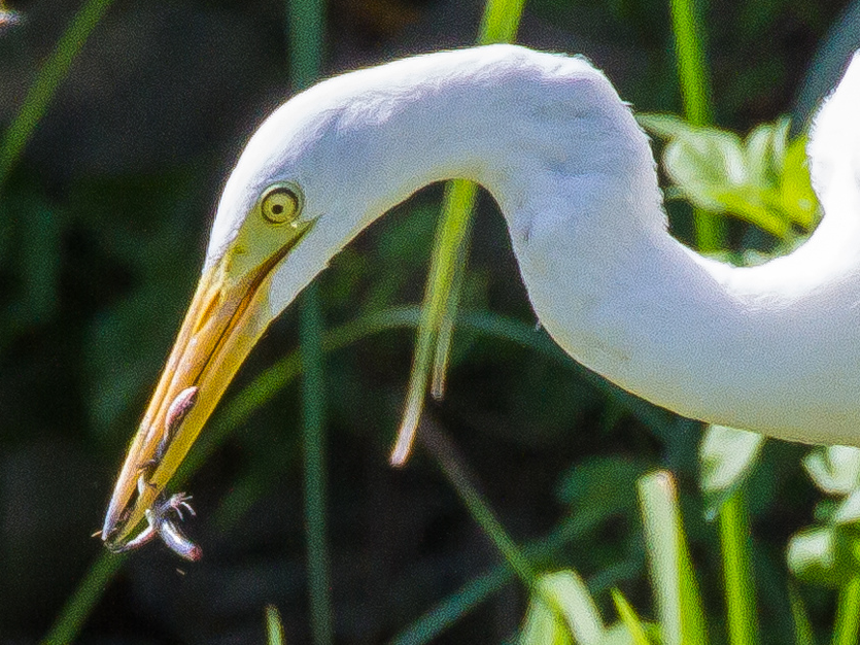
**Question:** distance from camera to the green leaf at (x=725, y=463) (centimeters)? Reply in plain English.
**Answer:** By my estimate, the green leaf at (x=725, y=463) is 79.4 cm from the camera.

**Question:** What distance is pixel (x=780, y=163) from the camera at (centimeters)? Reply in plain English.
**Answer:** The scene depth at pixel (x=780, y=163) is 78.8 cm.

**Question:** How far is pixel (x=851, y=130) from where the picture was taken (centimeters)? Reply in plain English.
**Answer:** The scene depth at pixel (x=851, y=130) is 73.0 cm.

